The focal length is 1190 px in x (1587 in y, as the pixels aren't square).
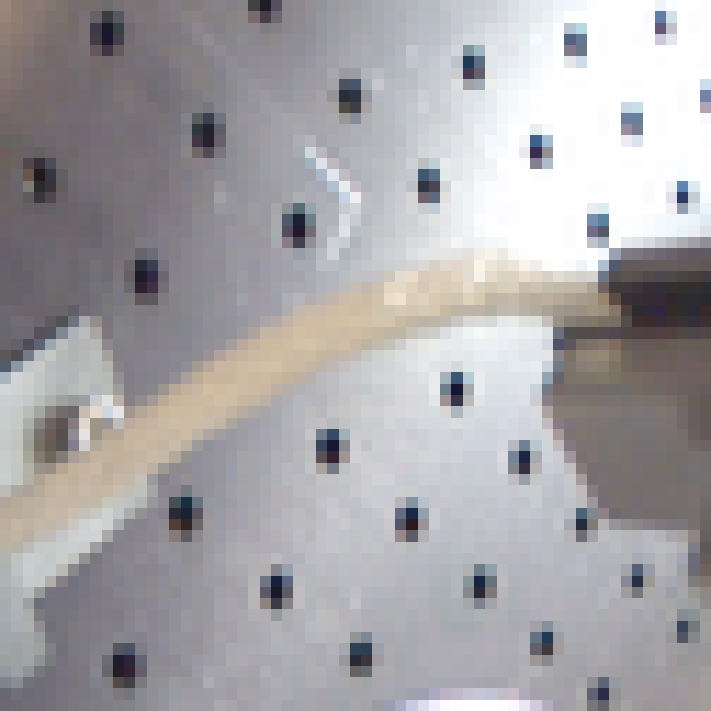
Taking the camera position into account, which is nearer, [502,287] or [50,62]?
[502,287]

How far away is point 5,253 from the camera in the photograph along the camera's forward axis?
20.2 cm

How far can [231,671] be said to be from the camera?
0.231 m

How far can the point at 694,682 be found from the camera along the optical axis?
12.49 inches

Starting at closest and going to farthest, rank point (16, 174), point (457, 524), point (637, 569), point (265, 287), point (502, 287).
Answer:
point (502, 287), point (16, 174), point (265, 287), point (457, 524), point (637, 569)

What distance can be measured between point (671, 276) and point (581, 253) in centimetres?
15.8

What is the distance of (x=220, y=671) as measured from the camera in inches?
9.03

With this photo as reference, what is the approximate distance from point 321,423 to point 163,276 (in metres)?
0.042

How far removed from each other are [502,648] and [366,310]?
157mm

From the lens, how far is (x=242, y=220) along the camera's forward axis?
0.230 m

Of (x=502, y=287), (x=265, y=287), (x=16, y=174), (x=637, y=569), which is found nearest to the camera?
(x=502, y=287)

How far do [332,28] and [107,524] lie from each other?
8.9 cm

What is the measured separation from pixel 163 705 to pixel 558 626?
10.7 centimetres

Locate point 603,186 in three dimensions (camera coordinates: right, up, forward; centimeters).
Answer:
(6.2, 3.2, 29.1)

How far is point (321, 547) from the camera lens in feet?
0.797

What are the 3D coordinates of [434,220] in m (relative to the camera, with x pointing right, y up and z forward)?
(0.017, 0.022, 0.259)

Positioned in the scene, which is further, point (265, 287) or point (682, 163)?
point (682, 163)

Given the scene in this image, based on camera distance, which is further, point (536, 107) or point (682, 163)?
point (682, 163)

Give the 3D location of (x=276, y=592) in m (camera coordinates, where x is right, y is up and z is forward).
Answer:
(-0.017, -0.038, 0.251)

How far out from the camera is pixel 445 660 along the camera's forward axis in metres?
0.263

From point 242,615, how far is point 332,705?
2.8cm

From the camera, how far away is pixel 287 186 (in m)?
0.237

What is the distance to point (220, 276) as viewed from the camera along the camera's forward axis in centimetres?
22.8
